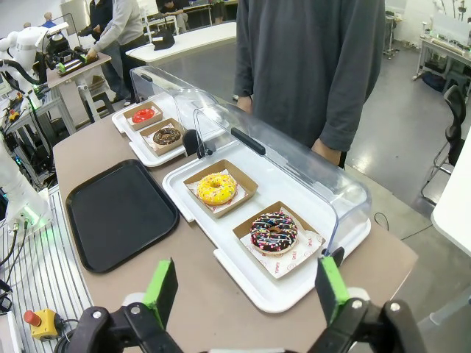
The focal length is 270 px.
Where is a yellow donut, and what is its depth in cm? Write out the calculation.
Location: (216, 187)
Opposite edges: (198, 189), (236, 189)
Span in pixels = 236 − 198 = 38 px
True span ≈ 9.0 cm
Depth = focal length × true span / span in pixels = 270 × 9.0 / 38 = 63.9 cm
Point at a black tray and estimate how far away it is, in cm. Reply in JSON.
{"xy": [121, 212], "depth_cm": 63.7}
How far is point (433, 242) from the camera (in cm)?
126.8
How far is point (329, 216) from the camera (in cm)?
55.9
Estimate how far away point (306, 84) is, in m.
0.603
